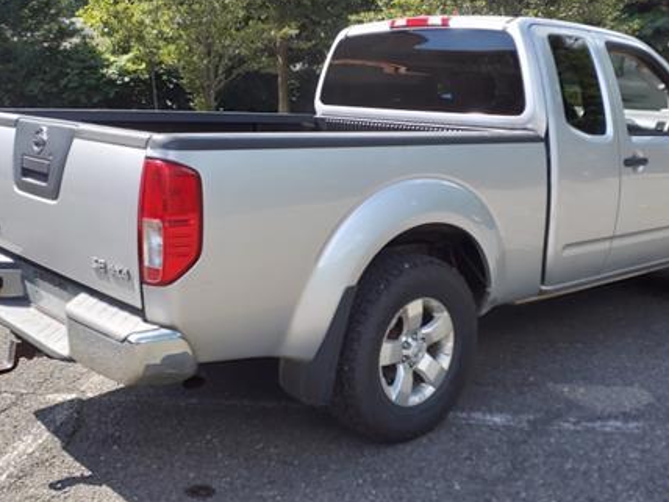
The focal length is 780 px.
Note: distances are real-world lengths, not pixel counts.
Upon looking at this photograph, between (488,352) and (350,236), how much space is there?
185 cm

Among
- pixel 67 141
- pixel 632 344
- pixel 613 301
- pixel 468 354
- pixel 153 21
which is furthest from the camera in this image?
pixel 153 21

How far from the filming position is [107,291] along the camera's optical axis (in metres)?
2.92

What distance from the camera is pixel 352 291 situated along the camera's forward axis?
3.08 meters

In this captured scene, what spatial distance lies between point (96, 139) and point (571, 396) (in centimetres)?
259

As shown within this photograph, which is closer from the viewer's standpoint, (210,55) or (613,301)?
(613,301)

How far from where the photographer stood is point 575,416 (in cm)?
370

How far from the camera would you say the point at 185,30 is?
1321cm

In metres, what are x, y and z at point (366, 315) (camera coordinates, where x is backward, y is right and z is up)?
(-3.17, 0.13, -0.26)

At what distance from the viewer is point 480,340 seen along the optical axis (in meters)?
4.76

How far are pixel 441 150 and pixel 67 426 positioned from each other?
2.10 metres

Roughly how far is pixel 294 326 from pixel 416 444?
869 mm

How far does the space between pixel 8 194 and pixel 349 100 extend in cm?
231

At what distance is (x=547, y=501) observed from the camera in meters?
2.98

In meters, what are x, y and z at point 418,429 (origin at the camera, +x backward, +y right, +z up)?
(-3.43, 0.37, -0.78)

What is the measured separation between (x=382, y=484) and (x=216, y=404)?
1087 millimetres

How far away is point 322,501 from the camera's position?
2993 mm

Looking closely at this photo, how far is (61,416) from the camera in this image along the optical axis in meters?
3.73

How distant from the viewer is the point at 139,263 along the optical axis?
8.90 ft

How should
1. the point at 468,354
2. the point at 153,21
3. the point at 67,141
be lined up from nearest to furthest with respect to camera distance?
the point at 67,141 → the point at 468,354 → the point at 153,21

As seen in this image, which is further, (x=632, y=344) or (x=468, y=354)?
(x=632, y=344)

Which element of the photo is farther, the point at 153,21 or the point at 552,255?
the point at 153,21

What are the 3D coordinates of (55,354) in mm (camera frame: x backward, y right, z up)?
(-3041, -1066, -394)
